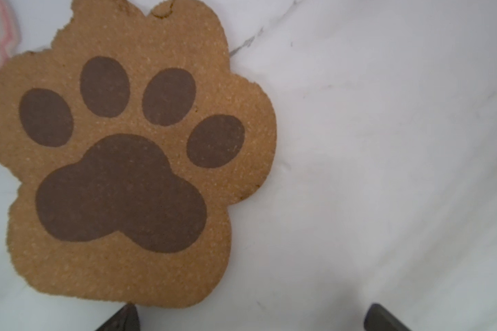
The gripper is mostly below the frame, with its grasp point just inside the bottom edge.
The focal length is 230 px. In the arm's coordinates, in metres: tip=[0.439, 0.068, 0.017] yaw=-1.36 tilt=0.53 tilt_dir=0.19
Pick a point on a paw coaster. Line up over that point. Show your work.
Paw coaster: at (129, 163)
Where the gripper would land: (247, 314)
Gap right in the image ~ -0.047 m
Gap up in the image ~ 0.060 m
Image right, in the arm's axes = (cos(yaw), sin(yaw)) = (cos(-1.36), sin(-1.36)) = (0.209, -0.978)
Image up, in the arm's axes = (-sin(yaw), cos(yaw)) = (0.978, 0.209)
Move = gap right * image right + gap up * image up = -0.047 * (0.209, -0.978) + 0.060 * (0.978, 0.209) = (0.049, 0.059) m
New position = tip + move = (0.439, 0.068) + (0.049, 0.059) = (0.488, 0.127) m
Distance to move = sqrt(0.049**2 + 0.059**2) = 0.077 m
Lined up before the move (within 0.02 m)? 0.077 >= 0.02, so no
